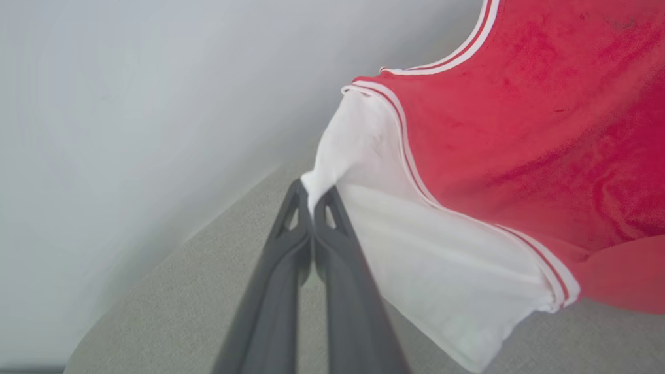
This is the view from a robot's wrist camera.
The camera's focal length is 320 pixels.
**How much distance separates the camera from pixel (142, 80) (m)? Roughly is fine. Digits only.**
0.42

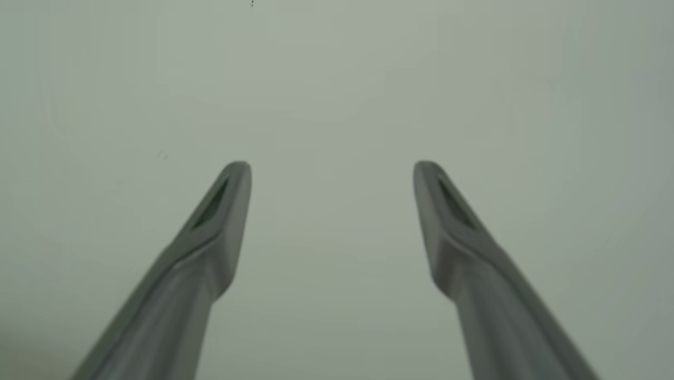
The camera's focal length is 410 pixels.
**How much distance separates the camera from pixel (376, 92) (m)? Roughly is fine. Digits only.**
0.54

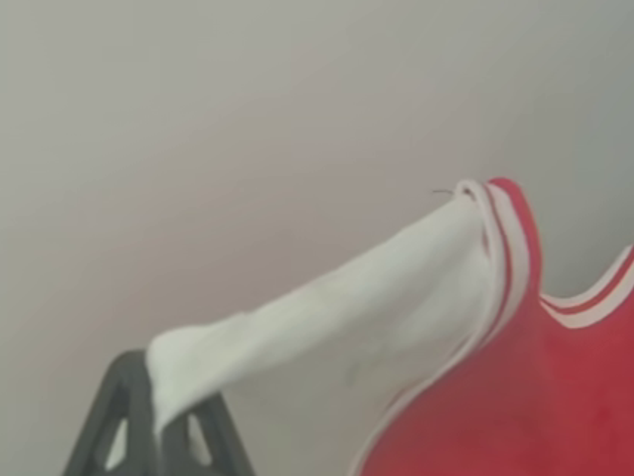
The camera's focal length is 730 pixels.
**How much distance separates the camera from pixel (476, 164) (m)? Roughly is fine. Digits only.**
0.46

